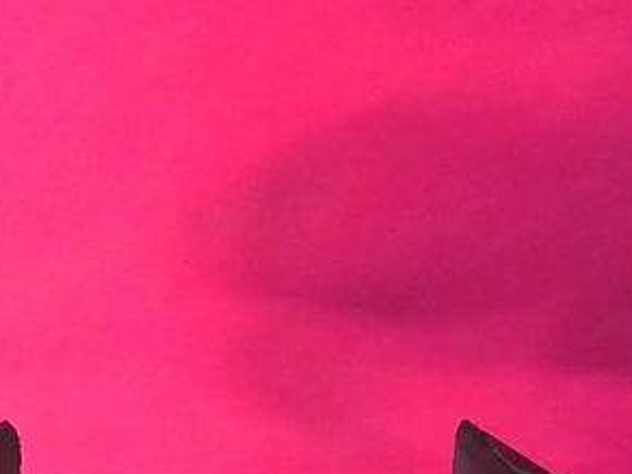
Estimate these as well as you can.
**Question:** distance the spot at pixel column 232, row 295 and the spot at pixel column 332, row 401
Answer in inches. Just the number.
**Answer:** 1.2

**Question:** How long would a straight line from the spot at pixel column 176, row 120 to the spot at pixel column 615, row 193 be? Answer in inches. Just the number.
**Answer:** 3.2

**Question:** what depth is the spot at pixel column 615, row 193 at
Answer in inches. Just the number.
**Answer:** 6.2

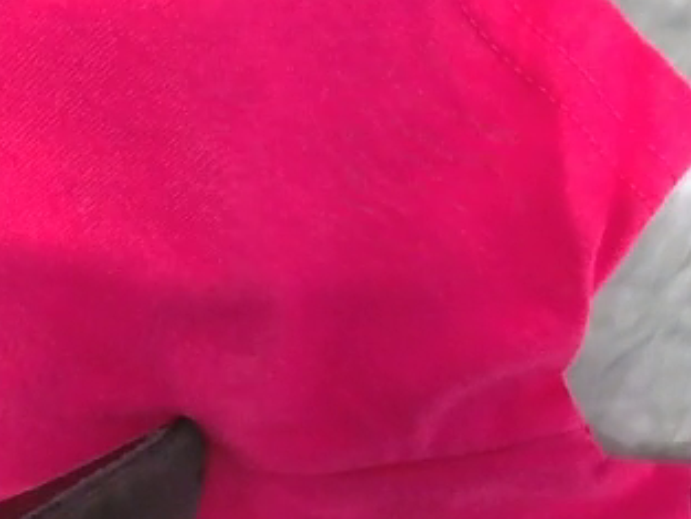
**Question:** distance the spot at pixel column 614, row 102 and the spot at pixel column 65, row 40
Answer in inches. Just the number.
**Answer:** 3.6

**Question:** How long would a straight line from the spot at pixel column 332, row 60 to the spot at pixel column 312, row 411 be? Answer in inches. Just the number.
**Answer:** 2.4

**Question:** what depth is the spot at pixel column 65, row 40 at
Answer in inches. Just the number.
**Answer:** 5.4

